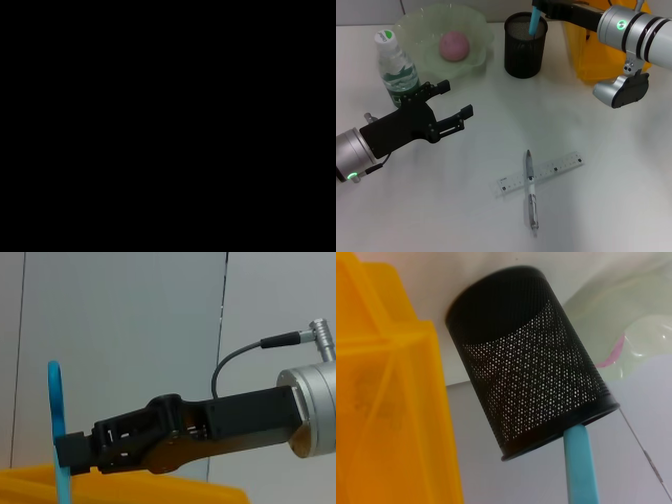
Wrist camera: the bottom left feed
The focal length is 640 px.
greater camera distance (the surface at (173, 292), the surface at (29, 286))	The surface at (173, 292).
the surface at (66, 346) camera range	62 centimetres.
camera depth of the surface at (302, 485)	85 centimetres.
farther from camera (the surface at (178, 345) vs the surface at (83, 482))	The surface at (178, 345).
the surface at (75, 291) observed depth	62 centimetres.
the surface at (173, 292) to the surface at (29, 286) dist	26 centimetres.
